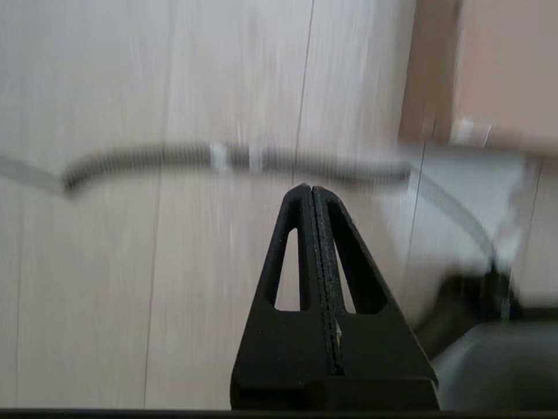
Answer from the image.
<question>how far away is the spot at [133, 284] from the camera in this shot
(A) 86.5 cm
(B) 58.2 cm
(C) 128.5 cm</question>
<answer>B</answer>
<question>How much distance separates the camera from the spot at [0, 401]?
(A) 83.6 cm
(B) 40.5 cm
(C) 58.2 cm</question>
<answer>C</answer>
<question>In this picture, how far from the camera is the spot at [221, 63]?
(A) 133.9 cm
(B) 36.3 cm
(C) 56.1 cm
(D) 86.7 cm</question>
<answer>C</answer>
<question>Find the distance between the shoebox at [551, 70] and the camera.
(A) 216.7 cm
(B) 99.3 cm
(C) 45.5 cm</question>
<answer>C</answer>
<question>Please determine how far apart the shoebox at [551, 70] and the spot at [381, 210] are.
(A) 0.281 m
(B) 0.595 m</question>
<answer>A</answer>
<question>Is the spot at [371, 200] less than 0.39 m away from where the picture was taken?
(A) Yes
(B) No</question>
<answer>B</answer>
